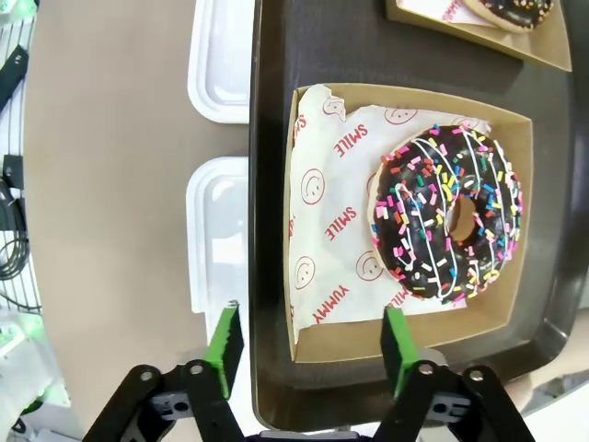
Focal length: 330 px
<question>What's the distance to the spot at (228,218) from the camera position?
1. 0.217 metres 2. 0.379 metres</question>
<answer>2</answer>
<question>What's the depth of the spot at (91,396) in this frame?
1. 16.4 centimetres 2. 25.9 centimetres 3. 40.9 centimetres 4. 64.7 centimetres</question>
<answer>3</answer>
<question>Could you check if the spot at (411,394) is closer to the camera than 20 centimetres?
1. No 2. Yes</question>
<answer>2</answer>
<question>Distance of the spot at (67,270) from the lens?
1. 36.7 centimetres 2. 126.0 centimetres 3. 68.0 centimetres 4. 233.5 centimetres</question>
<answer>1</answer>
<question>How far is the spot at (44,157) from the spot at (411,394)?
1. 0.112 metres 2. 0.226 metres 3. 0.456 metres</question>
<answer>3</answer>
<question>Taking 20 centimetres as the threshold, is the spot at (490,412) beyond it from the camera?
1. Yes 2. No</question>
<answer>2</answer>
